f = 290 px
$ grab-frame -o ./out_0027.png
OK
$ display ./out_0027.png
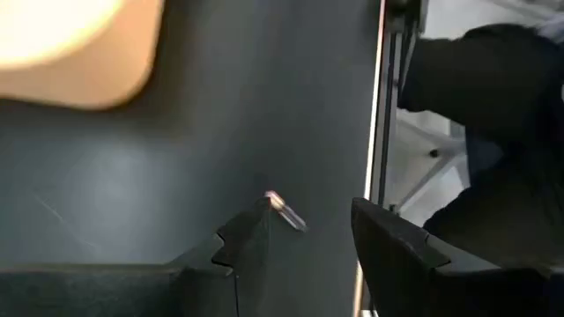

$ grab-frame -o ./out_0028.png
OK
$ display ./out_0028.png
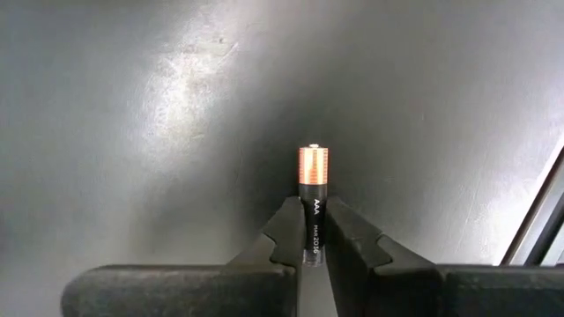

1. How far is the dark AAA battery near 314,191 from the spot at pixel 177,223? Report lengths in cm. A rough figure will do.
5 cm
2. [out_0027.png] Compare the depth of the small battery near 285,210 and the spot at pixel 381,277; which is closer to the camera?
the spot at pixel 381,277
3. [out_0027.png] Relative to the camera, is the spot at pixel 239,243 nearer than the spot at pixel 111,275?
no
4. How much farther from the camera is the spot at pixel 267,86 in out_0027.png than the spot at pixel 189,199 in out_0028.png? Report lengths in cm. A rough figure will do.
17 cm
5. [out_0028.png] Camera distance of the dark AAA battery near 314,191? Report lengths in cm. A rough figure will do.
10 cm
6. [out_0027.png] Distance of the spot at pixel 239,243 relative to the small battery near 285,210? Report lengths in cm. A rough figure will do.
20 cm
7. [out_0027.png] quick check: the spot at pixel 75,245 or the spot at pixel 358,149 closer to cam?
the spot at pixel 75,245
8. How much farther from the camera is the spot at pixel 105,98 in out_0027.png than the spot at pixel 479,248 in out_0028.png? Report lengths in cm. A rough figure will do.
9 cm
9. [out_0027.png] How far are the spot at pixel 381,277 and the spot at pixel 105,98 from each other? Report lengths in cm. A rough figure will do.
21 cm
